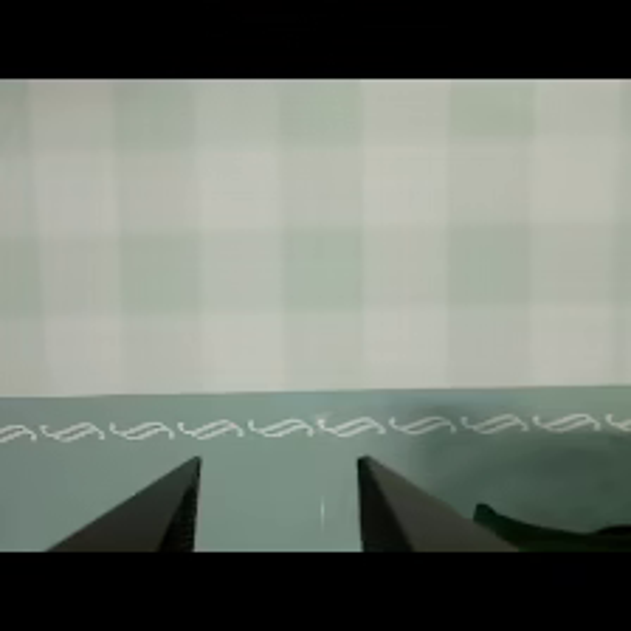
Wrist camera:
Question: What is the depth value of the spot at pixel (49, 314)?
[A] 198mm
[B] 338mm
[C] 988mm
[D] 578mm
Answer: [B] 338mm

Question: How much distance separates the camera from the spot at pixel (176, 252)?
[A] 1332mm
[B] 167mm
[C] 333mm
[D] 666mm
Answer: [C] 333mm

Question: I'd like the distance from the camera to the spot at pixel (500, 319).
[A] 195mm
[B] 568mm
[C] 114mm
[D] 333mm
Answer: [D] 333mm

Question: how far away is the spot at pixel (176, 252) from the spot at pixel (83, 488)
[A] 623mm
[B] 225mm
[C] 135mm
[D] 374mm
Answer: [C] 135mm

